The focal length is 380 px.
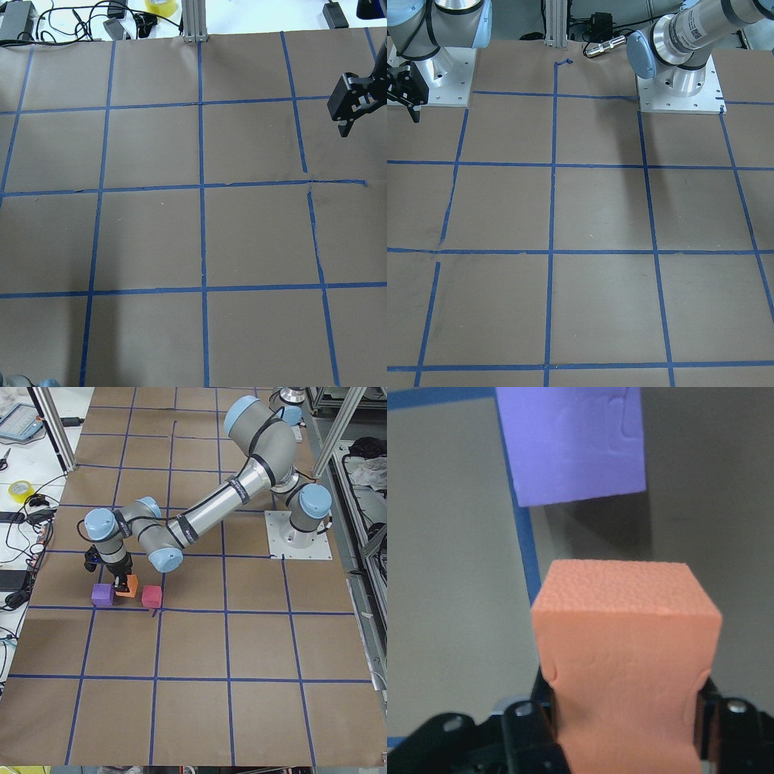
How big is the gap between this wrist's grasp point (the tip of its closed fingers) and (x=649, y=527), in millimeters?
106

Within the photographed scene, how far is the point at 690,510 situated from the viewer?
0.747 ft

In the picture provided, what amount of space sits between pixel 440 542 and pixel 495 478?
57mm

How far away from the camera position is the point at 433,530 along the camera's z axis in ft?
0.81

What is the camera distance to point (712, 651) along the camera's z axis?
119mm

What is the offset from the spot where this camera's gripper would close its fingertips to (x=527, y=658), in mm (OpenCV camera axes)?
(-54, 17, 111)

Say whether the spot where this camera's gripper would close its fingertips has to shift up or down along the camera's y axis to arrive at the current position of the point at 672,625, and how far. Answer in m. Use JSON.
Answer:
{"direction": "up", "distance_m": 0.024}

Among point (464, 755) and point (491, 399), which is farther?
point (491, 399)

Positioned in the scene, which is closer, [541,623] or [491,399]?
[541,623]

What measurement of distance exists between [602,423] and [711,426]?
93mm

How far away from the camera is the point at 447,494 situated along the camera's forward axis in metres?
0.24

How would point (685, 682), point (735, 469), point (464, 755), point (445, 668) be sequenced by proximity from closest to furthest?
point (464, 755) → point (685, 682) → point (735, 469) → point (445, 668)

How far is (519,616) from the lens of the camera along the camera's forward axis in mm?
260

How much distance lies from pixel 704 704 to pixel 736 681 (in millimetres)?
166

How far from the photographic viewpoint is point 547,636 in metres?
0.12

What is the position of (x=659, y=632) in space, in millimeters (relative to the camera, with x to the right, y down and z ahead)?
(25, 16, 118)

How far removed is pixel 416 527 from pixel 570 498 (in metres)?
0.13

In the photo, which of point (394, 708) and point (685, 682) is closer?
point (685, 682)

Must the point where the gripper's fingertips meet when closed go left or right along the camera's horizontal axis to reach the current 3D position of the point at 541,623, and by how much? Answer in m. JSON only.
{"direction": "left", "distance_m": 0.029}

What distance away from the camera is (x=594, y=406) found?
0.15 metres

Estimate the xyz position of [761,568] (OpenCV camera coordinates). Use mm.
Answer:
(115, -7, 235)

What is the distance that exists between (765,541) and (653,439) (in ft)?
0.31

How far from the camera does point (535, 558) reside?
0.25 m

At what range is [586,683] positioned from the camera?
128 millimetres

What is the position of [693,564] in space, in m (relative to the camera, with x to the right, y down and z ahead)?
(0.072, -0.010, 0.238)

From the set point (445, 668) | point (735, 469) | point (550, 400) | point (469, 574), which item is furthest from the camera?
point (445, 668)

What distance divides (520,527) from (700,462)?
0.381 feet
